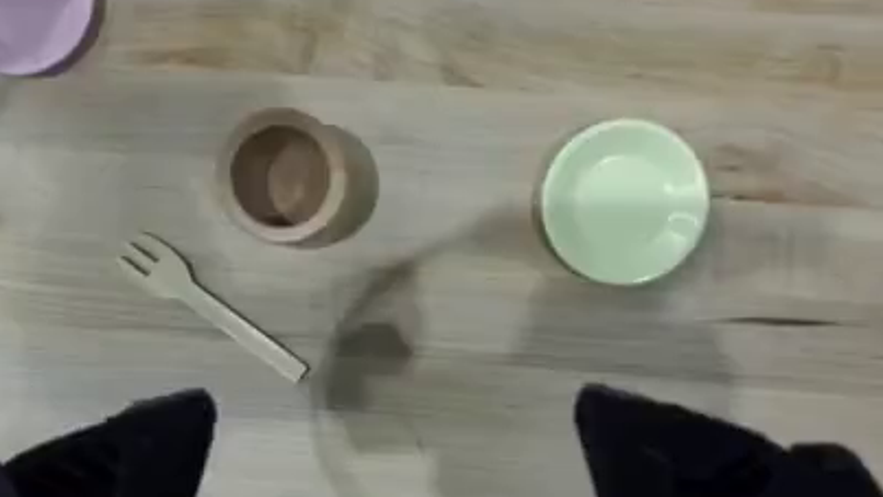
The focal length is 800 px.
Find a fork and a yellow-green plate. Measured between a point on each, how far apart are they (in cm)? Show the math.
Fork: at (215, 316), depth ≈ 41.2 cm
Yellow-green plate: at (623, 198), depth ≈ 39.3 cm
Gap across the image ≈ 21.2 cm
Depth gap = 41.2 - 39.3 = 1.9 cm
Distance = √(gap across the image² + depth gap²) = √(21.2² + 1.9²) = 21.3 cm
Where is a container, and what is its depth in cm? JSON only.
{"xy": [288, 176], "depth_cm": 39.4}
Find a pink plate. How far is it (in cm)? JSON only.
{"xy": [18, 12], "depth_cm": 40.0}
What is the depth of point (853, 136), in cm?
39.1
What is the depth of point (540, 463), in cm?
41.3
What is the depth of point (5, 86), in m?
0.411
